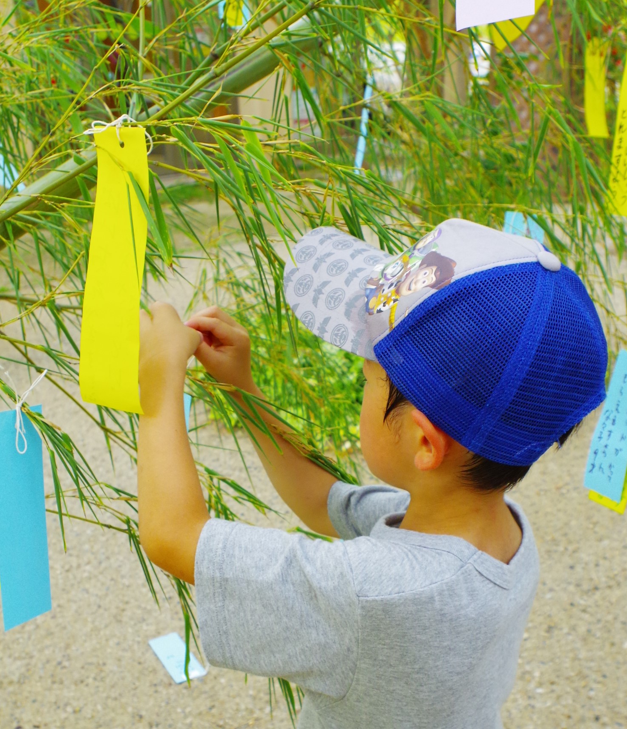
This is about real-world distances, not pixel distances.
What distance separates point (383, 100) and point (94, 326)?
53 cm

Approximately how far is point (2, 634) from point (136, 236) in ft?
5.91

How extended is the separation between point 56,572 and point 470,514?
1.82 m

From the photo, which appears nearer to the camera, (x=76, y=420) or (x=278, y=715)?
(x=278, y=715)

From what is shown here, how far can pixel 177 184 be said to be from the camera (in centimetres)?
129

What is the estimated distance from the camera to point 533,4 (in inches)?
24.1

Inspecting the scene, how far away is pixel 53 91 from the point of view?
3.37 feet

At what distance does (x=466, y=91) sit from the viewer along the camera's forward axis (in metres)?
1.63

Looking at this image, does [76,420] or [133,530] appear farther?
[76,420]

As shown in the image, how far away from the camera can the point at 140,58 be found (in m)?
0.74

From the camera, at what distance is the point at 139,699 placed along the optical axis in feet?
6.28

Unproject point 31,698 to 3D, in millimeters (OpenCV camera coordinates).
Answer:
(-600, 711, 1908)

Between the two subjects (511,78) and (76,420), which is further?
(76,420)

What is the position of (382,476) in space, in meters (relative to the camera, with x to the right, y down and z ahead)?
(0.06, 0.10, 0.79)

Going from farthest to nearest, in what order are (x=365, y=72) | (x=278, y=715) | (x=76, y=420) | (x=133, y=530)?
(x=76, y=420)
(x=278, y=715)
(x=365, y=72)
(x=133, y=530)

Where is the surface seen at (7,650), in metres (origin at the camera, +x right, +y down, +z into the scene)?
(-0.70, 0.66, 2.06)

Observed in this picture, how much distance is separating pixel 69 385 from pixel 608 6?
2.81 metres

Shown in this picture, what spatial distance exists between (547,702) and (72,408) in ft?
6.91

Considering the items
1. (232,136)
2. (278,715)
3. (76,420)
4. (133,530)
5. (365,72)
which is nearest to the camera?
(232,136)

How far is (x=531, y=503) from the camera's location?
111 inches

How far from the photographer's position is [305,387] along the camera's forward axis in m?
1.06

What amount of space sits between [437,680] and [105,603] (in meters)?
1.67

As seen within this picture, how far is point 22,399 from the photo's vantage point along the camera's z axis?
2.19 feet
